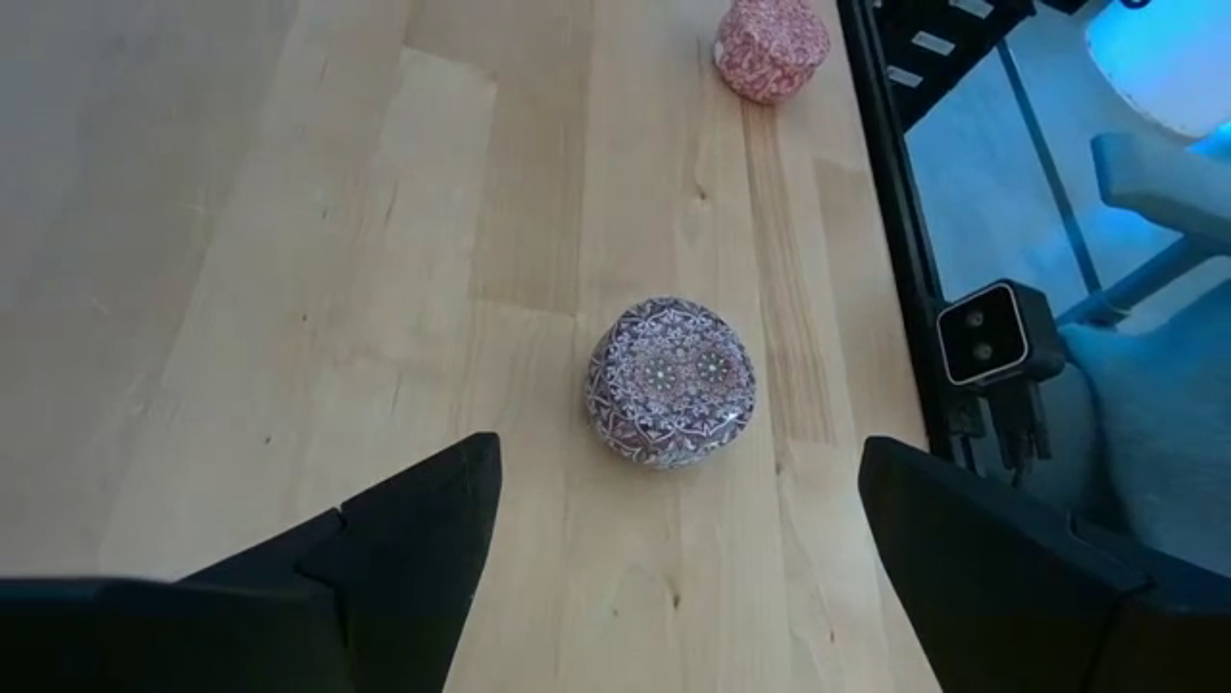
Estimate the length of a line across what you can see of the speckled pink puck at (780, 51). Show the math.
True span: about 6.5 cm
Opposite edges: (714, 51), (828, 51)
Span in the image = 828 - 714 = 114 px
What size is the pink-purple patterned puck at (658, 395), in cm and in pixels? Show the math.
True span: about 6.7 cm
Opposite edges: (609, 444), (728, 326)
Span in the image = sqrt((728 - 609)^2 + (444 - 326)^2) = 168 px
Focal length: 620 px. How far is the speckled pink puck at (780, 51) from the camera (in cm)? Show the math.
Depth = focal length * true span / span in the image = 620 * 6.5 / 114 = 35.4 cm
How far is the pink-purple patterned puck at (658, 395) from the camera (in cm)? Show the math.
Depth = focal length * true span / span in the image = 620 * 6.7 / 168 = 24.7 cm
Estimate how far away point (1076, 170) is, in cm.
220.5
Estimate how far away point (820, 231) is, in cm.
35.7
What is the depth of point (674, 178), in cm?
33.2
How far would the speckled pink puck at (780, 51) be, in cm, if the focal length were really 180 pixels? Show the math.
Depth = focal length * true span / span in the image = 180 * 6.5 / 114 = 10.3 cm
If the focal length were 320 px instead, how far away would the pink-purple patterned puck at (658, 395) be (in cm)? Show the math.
Depth = focal length * true span / span in the image = 320 * 6.7 / 168 = 12.8 cm
